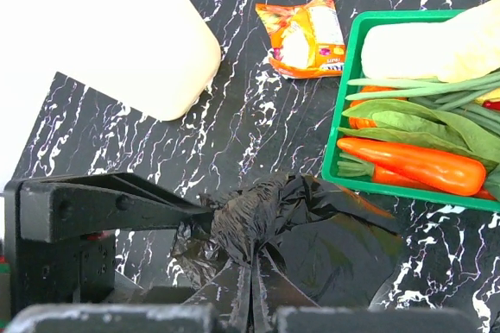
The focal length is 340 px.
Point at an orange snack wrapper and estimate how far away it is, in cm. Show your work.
Position in the image: (306, 35)
Endpoints: (271, 42), (342, 34)
Size in the image = sqrt((342 - 271)**2 + (42 - 34)**2) = 71 px
Actual size ~ 11.4 cm
Depth = focal length * actual size / size in the image = 340 * 11.4 / 71 = 54.6 cm
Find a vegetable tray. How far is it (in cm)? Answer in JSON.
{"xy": [370, 18], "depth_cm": 46.1}
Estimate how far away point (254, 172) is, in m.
0.56
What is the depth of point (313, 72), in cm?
51.7
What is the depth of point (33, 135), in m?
0.77
